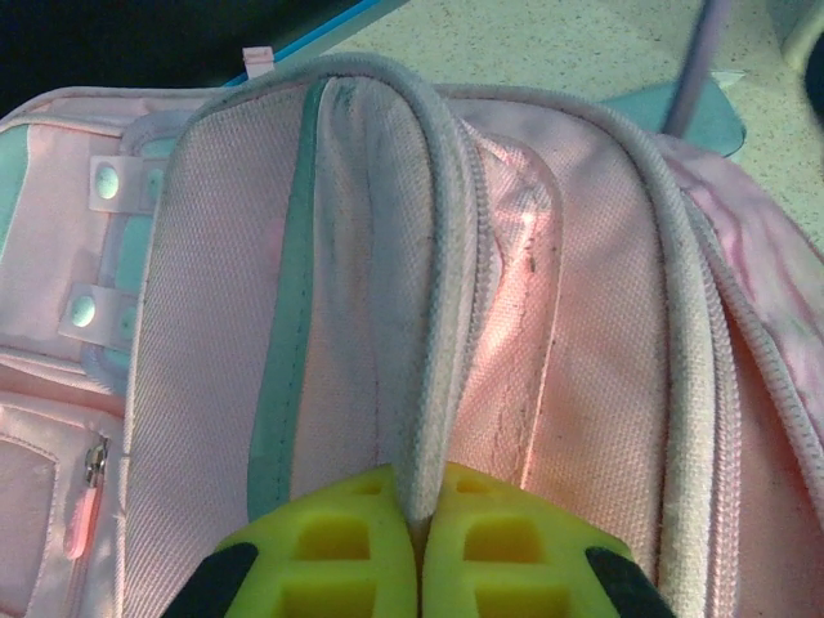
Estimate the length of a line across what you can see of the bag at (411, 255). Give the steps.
Actual size ≈ 7.5 cm
Edge pixels: (411, 74), (411, 525)
Apparent size = 525 − 74 = 451 px
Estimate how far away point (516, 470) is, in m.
0.092
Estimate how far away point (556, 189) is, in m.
0.100
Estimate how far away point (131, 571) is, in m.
0.118
